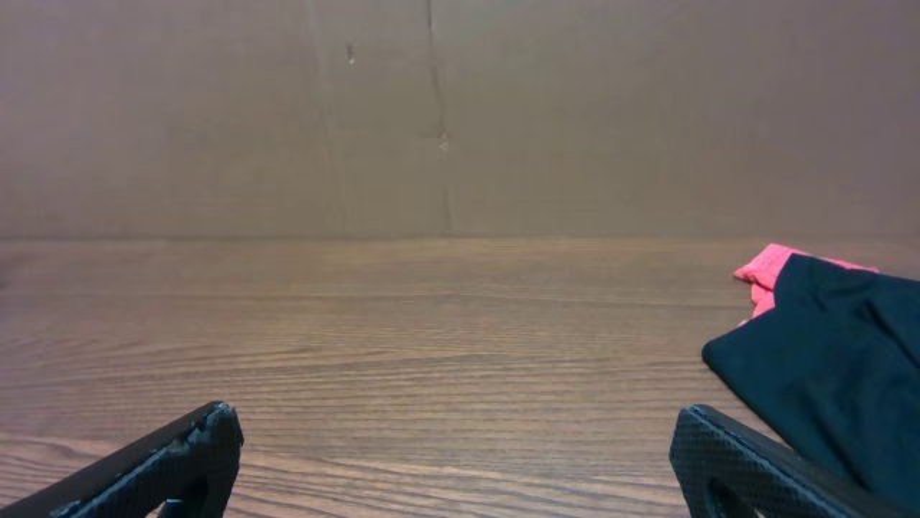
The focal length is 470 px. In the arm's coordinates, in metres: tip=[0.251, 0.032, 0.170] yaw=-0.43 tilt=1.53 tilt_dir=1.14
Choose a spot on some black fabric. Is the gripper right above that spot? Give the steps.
Black fabric: pixel (820, 361)
Going straight down, the gripper lands: below the picture
Gap right in the picture ≈ 0.261 m
Gap up in the picture ≈ 0.208 m
Picture right, in the arm's axes = (cos(yaw), sin(yaw)) = (cos(-0.43), sin(-0.43)) = (0.909, -0.417)
Picture up, in the arm's axes = (-sin(yaw), cos(yaw)) = (0.417, 0.909)
Move = gap right × picture right + gap up × picture up = 0.261 × (0.909, -0.417) + 0.208 × (0.417, 0.909) = (0.324, 0.080) m
New position = tip + move = (0.251, 0.032) + (0.324, 0.080) = (0.575, 0.112) m
Distance to move = √(0.324² + 0.080²) = 0.334 m
Lined up (within 0.02 m)? 0.334 ≥ 0.02, so no
